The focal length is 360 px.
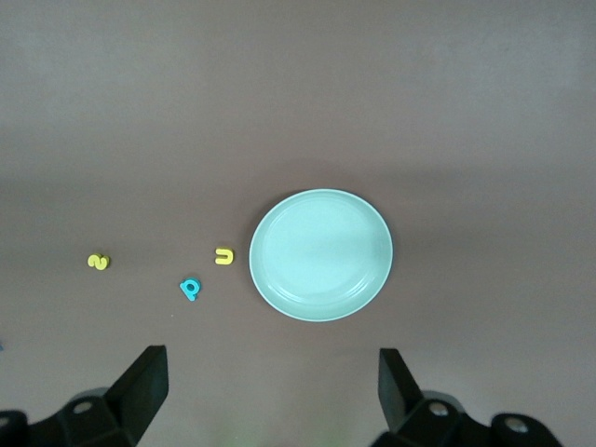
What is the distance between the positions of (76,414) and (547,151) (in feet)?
1.91

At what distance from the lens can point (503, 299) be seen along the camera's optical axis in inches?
21.91

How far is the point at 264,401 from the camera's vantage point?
0.59 m

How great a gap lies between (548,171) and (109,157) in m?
0.59

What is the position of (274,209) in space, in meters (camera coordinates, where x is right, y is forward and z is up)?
(-0.034, 0.469, 0.021)

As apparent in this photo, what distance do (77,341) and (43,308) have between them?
69mm

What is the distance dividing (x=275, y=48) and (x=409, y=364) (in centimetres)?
51.0

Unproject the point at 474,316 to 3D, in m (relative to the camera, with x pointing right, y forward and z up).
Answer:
(0.273, 0.562, -0.143)

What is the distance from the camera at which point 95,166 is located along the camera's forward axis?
463 mm

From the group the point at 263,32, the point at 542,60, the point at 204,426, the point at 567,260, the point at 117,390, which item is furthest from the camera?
the point at 204,426

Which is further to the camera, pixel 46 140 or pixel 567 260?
pixel 567 260

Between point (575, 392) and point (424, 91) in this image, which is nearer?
point (424, 91)

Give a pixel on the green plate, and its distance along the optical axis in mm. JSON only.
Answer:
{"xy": [321, 255], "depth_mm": 518}

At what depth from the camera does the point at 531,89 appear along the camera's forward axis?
0.47m

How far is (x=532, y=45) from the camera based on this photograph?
1.474ft

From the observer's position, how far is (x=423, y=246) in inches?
20.62

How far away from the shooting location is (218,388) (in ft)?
1.91

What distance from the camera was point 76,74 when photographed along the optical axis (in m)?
0.43
